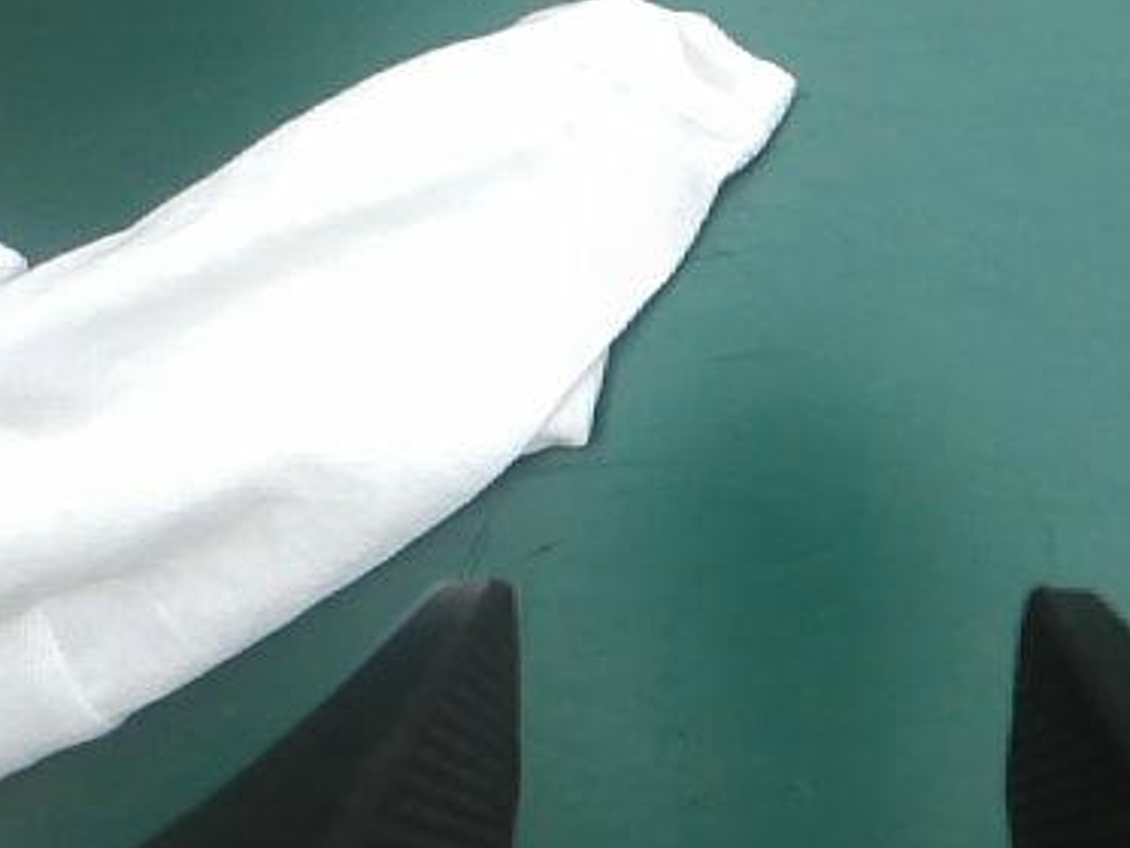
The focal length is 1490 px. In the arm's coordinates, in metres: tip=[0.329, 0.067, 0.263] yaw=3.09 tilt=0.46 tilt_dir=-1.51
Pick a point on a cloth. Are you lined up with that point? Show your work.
Cloth: at (74, 473)
Spot straight below the gripper: (798, 542)
Offset right in the image: about -0.144 m
Offset up in the image: about 0.012 m
Image right, in the arm's axes = (cos(yaw), sin(yaw)) = (cos(3.09), sin(3.09)) = (-0.999, 0.052)
Image up, in the arm's axes = (-sin(yaw), cos(yaw)) = (-0.052, -0.999)
Move = offset right * image right + offset up * image up = -0.144 * (-0.999, 0.052) + 0.012 * (-0.052, -0.999) = (0.143, -0.019) m
New position = tip + move = (0.329, 0.067) + (0.143, -0.019) = (0.472, 0.048) m
Distance to move = sqrt(0.143^2 + (-0.019)^2) = 0.144 m
Lined up (within 0.02 m)? 0.144 >= 0.02, so no
